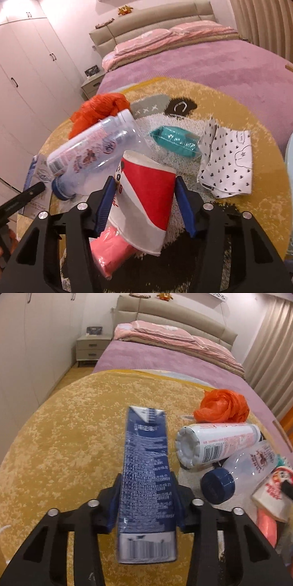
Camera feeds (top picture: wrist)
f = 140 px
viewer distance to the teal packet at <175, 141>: 5.5 inches
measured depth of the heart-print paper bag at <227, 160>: 5.3 inches
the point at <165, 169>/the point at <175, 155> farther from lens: the point at <175, 155>
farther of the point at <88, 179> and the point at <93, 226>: the point at <88, 179>
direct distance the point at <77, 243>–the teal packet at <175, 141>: 4.8 inches
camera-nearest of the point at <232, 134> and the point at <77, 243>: the point at <77, 243>
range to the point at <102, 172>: 6.0 inches
